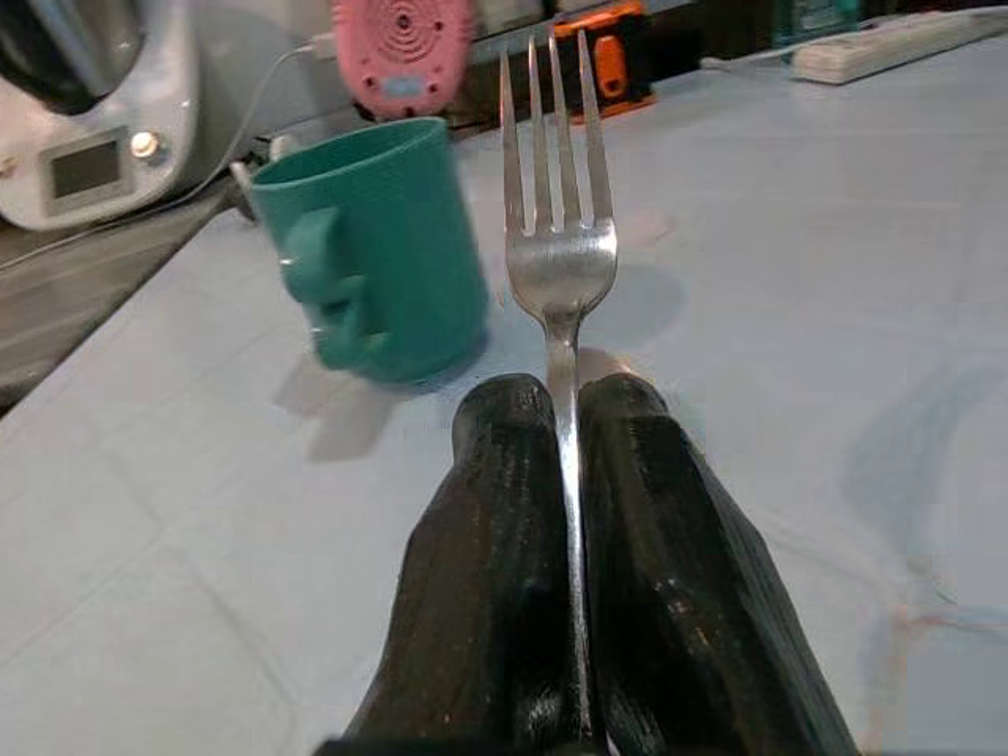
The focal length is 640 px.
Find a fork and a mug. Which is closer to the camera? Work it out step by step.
Fork: at (555, 237), depth ≈ 13.0 cm
Mug: at (386, 254), depth ≈ 21.8 cm
Comparison: 13.0 < 21.8
Closer to the camera: fork
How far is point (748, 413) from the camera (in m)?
0.199
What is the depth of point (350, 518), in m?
0.208
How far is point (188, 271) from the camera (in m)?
0.520
